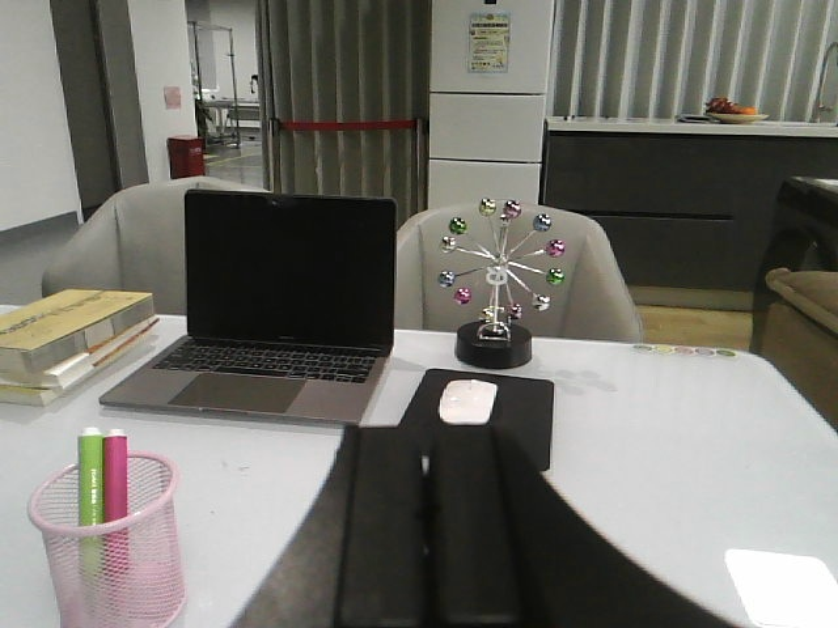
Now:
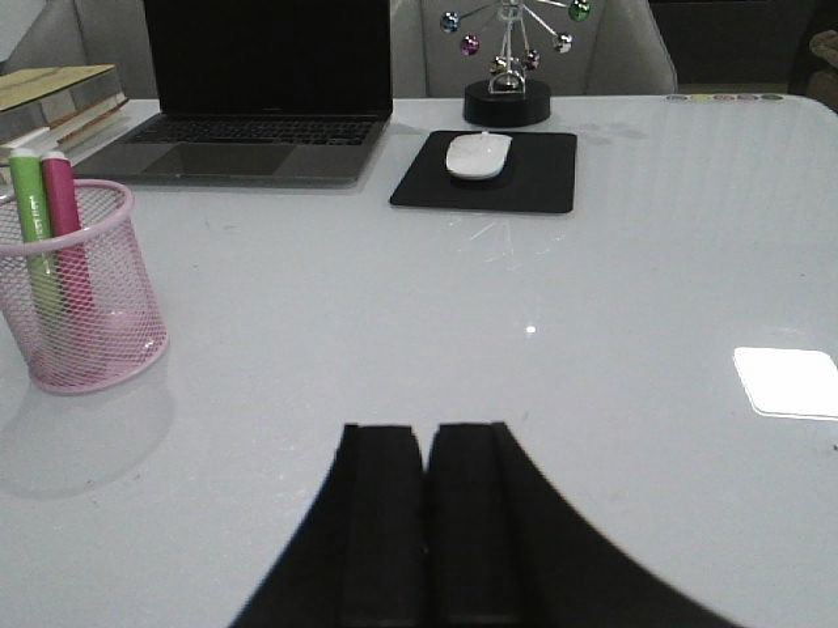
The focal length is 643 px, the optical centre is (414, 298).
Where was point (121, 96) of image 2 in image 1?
[153, 317]
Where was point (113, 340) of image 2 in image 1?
[139, 599]
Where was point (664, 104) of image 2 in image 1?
[631, 353]
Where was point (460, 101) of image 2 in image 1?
[452, 336]
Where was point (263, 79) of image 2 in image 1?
[282, 312]
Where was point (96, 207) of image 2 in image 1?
[143, 476]
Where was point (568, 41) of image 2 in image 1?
[546, 301]
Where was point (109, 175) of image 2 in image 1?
[139, 406]
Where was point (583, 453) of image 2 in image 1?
out of view
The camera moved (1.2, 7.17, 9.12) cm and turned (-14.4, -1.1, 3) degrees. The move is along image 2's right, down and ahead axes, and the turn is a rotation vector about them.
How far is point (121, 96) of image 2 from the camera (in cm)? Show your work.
Same point in image 1: (153, 317)
Lens distortion: small
With the camera's turn undone = (153, 317) rotated by (14.4, 1.1, -3) degrees = (159, 167)
Disparity in y = 167 − 96 = 71 px
Pixels from centre = 167 − 298 = -131 px
Depth = (focal length × move down − pixels from centre × move ahead) / disparity = (643 × 7.17 − (-131) × 9.12) / 71 = (4610.31 − (-1194.72)) / 71 = 5805.03 / 71 = 81.8 cm
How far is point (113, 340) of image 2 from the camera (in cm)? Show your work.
Same point in image 1: (139, 599)
Lens distortion: small
With the camera's turn undone = (139, 599) rotated by (14.4, 1.1, -3) degrees = (186, 430)
Disparity in y = 430 − 340 = 90 px
Pixels from centre = 430 − 298 = 132 px
Depth = (focal length × move down − pixels from centre × move ahead) / disparity = (643 × 7.17 − 132 × 9.12) / 90 = (4610.31 − 1203.84) / 90 = 3406.47 / 90 = 37.8 cm
